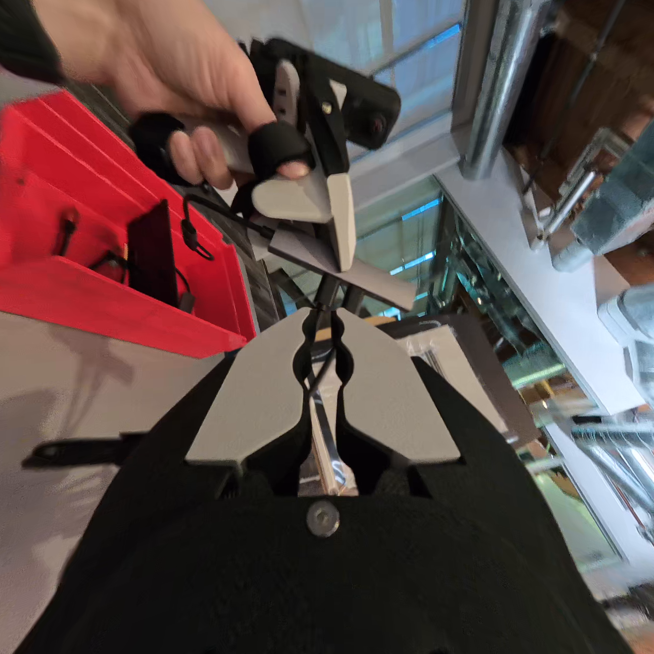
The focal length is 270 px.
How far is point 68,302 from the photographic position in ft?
0.805

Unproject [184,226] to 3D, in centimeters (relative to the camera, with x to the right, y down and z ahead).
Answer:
(-19.4, -13.6, 37.2)

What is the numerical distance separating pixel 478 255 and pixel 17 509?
14.091 feet

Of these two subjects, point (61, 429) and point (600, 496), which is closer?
point (61, 429)

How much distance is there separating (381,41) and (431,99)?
87.4 cm

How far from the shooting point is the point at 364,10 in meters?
2.150

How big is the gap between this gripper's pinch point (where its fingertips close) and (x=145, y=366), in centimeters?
31.8

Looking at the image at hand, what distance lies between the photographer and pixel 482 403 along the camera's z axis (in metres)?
0.477

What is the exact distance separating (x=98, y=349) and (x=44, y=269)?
0.426ft

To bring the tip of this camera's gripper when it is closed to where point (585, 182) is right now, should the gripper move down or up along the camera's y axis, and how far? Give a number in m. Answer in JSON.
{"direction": "up", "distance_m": 0.997}

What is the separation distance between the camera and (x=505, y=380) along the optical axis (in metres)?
0.577

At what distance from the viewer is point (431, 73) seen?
8.908 feet

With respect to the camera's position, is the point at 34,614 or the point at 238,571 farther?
the point at 34,614

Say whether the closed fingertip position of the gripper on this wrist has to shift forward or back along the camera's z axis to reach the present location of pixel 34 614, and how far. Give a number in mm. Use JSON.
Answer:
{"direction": "forward", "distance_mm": 43}

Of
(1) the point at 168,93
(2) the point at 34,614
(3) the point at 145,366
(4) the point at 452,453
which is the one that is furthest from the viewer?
(3) the point at 145,366

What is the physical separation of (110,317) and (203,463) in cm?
29.4

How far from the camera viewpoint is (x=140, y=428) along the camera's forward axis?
31.4 cm

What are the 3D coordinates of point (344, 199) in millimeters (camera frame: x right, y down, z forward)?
(10, -77, 165)

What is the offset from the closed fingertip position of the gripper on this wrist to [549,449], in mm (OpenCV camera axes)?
(2884, 1590, 3403)

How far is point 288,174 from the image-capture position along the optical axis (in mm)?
164

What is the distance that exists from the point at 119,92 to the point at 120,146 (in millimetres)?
228

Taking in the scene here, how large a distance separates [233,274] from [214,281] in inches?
1.46

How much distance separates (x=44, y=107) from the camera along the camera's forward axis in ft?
0.892

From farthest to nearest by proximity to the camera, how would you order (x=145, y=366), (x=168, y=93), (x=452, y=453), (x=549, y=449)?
(x=549, y=449)
(x=145, y=366)
(x=168, y=93)
(x=452, y=453)

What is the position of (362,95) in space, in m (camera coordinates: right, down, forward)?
(0.028, -0.179, 0.212)

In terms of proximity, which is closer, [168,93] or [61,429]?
[168,93]

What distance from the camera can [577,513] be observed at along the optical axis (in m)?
3.243
